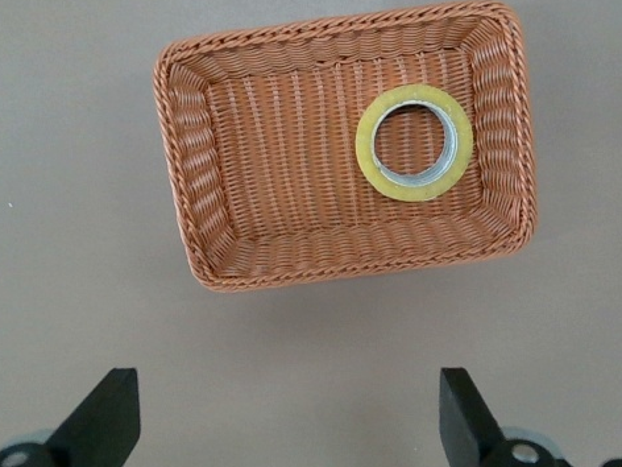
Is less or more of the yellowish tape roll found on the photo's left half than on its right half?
less
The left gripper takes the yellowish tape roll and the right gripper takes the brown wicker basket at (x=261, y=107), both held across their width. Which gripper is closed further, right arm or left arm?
left arm
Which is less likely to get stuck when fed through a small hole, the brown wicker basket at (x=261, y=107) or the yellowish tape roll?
the yellowish tape roll
